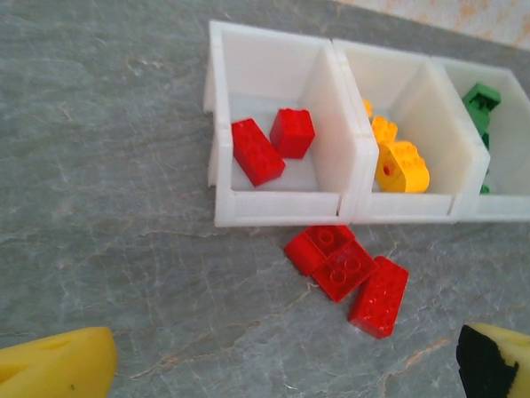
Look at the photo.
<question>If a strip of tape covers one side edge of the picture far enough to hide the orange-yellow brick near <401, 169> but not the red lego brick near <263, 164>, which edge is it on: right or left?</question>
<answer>right</answer>
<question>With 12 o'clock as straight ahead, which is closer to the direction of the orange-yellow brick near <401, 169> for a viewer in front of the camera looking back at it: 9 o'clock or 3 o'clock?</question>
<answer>9 o'clock</answer>
